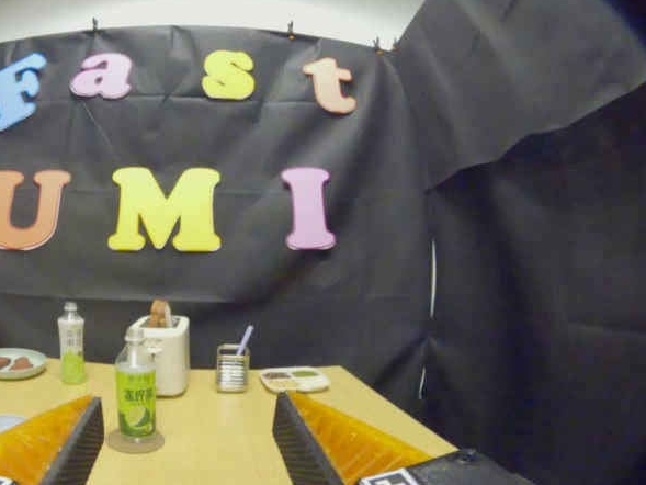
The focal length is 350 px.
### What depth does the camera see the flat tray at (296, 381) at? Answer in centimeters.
Roughly 72.6 cm

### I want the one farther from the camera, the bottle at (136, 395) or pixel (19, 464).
The bottle at (136, 395)

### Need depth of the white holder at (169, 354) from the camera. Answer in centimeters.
Roughly 63.0 cm

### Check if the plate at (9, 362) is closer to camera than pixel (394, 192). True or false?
True

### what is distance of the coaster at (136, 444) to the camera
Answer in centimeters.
Roughly 38.9 cm

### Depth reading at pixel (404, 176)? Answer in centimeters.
Roughly 114.2 cm

